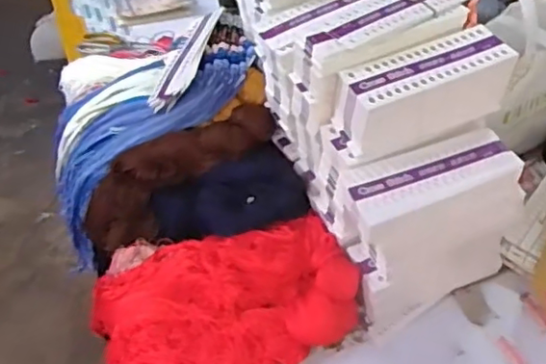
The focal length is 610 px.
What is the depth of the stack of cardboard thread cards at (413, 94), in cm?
87.7
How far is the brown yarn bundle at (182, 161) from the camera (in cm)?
105.4
